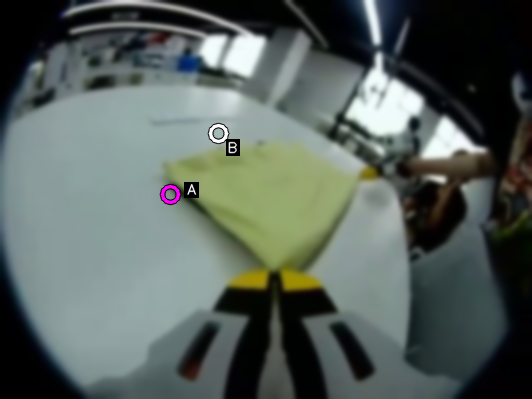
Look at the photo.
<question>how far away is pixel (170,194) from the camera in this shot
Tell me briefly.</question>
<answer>17.3 cm.</answer>
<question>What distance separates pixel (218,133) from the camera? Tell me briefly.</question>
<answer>35.7 cm or so.</answer>
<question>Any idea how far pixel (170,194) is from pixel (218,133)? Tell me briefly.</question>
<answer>approx 22.8 cm</answer>
